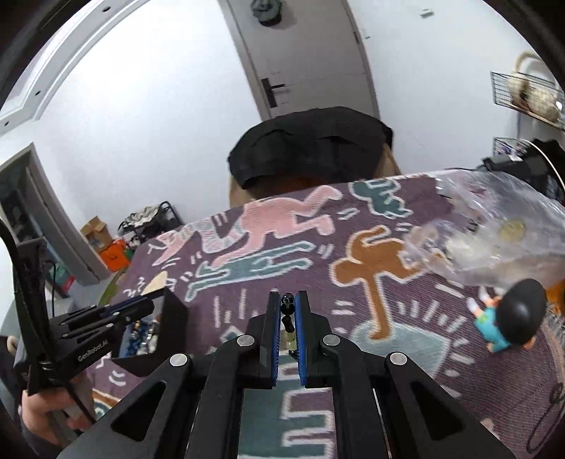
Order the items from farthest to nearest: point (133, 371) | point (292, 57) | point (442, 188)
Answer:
point (292, 57), point (442, 188), point (133, 371)

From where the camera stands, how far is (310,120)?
1.876ft

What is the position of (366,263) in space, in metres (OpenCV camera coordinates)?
(0.114, 0.029, 0.292)

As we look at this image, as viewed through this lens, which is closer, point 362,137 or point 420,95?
point 362,137

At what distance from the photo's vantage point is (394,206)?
1.211 feet

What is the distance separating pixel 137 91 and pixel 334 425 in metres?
2.100

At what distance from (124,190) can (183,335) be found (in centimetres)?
206.9

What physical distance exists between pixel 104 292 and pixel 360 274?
2762mm

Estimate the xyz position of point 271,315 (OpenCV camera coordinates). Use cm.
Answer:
(-0.7, 3.4, 9.7)

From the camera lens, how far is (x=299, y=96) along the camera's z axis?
1294 millimetres

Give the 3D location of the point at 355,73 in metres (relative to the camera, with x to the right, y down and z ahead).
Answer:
(0.504, -1.231, 1.170)

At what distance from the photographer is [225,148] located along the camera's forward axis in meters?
1.519

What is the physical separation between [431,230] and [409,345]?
0.166m

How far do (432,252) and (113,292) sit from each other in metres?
2.623

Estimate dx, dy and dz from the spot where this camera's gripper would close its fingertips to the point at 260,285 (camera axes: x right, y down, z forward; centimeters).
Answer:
(-3.9, 2.7, 19.1)

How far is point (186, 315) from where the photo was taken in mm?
309

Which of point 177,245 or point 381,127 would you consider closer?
point 177,245

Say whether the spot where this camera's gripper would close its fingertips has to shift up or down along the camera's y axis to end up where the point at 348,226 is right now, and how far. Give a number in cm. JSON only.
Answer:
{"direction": "up", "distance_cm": 6.5}

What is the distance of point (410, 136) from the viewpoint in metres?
1.060

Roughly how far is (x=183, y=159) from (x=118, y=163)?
0.713 m

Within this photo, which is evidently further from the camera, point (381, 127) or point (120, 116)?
point (120, 116)

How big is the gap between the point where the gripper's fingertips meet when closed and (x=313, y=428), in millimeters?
146

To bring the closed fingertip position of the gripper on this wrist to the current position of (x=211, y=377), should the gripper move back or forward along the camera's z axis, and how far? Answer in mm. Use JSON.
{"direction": "back", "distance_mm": 73}

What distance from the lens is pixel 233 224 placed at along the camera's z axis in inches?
18.04

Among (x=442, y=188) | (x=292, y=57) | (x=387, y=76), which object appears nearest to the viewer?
(x=442, y=188)

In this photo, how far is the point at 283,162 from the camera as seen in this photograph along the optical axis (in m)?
0.585

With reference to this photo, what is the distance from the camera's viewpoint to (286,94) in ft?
4.208
